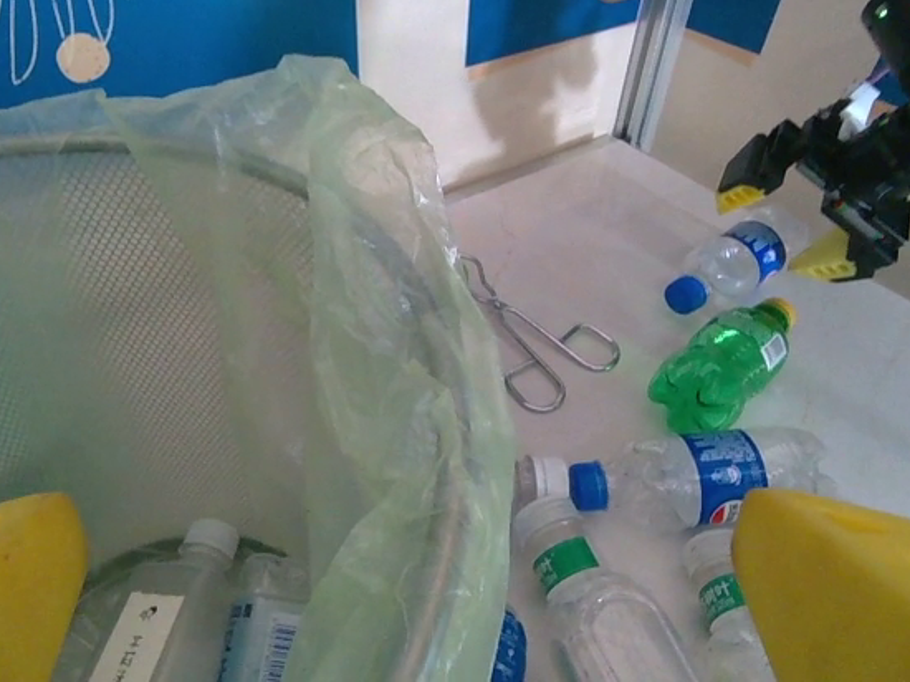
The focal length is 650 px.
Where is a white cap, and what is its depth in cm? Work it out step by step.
Position in the image: (214, 533)
Edges: (191, 528), (237, 542)
Apparent size = sqrt((237 - 191)^2 + (542 - 528)^2) = 48 px
Physical size ≈ 2.7 cm
Distance = focal length * physical size / apparent size = 650 * 2.7 / 48 = 36.6 cm
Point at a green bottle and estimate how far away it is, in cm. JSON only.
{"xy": [735, 355], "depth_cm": 46.0}
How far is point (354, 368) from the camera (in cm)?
17.2
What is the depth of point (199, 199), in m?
0.258
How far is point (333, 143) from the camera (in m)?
0.197
